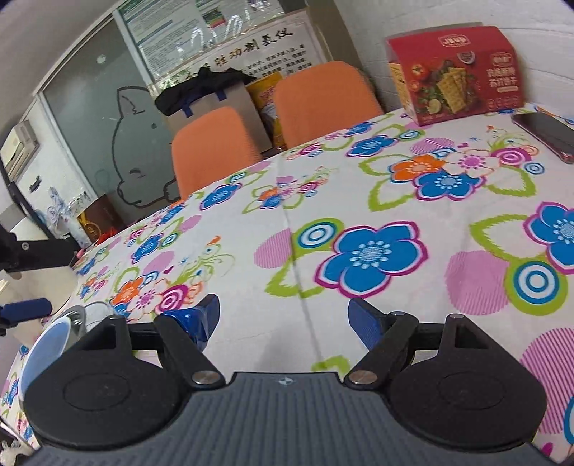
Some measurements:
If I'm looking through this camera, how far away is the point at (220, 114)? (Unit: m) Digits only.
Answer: 0.892
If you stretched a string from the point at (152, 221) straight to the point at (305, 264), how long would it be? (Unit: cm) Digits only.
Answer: 46.3
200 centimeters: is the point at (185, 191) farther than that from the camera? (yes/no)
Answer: No.
